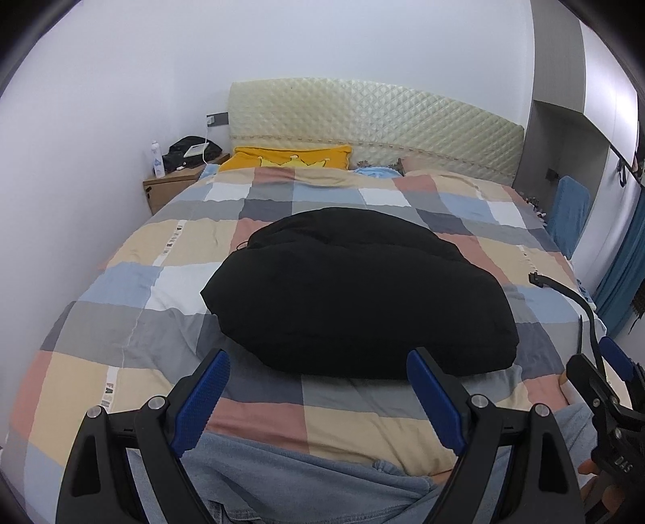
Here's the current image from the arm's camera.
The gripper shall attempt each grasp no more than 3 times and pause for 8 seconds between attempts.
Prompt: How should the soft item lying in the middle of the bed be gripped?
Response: Pinch a fold of fabric firmly.

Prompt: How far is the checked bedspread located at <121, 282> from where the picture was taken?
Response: About 50.1 cm.

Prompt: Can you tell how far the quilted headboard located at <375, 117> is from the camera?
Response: About 106.9 cm.

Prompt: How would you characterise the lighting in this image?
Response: Bright, even indoor lighting.

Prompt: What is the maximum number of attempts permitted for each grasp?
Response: A maximum of 3 attempts is permitted for each grasp.

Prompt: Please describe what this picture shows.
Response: A bulky black padded item lies on a bed with a checked cover in a bedroom, with gripper jaws visible in the foreground.

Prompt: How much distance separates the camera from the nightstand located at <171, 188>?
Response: About 110.6 cm.

